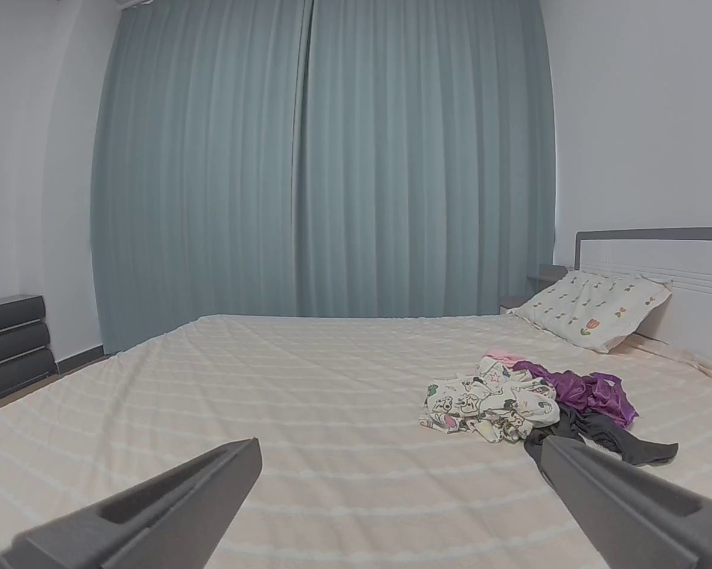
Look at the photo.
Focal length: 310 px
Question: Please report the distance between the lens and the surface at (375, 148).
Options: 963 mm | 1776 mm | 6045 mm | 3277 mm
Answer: 1776 mm

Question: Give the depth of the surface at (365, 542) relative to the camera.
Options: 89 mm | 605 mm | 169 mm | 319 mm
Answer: 319 mm

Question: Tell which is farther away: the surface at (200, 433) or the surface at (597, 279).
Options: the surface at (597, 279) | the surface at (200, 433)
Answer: the surface at (597, 279)

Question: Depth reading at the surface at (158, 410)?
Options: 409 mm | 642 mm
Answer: 642 mm

